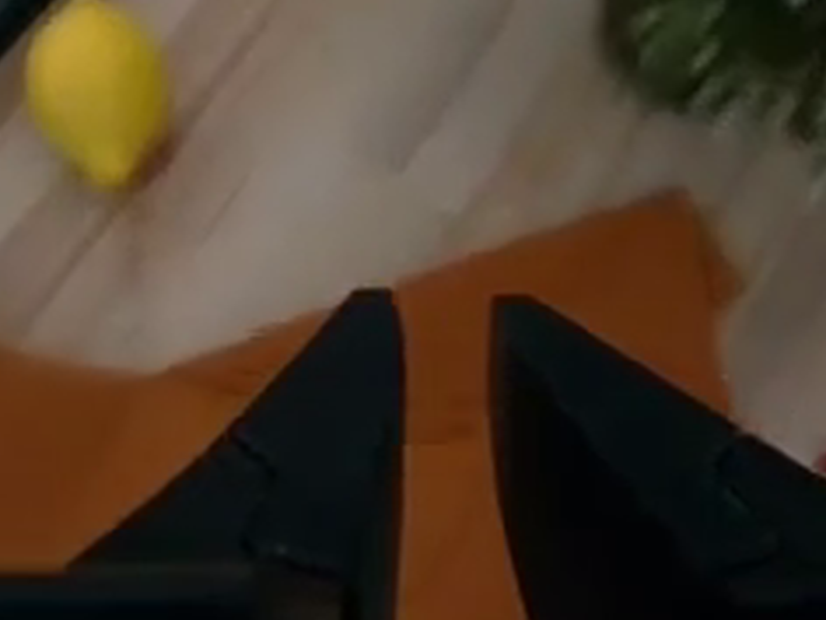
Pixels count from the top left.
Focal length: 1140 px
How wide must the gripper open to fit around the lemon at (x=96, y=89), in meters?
0.05 meters
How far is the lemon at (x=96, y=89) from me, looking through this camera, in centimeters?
34 centimeters
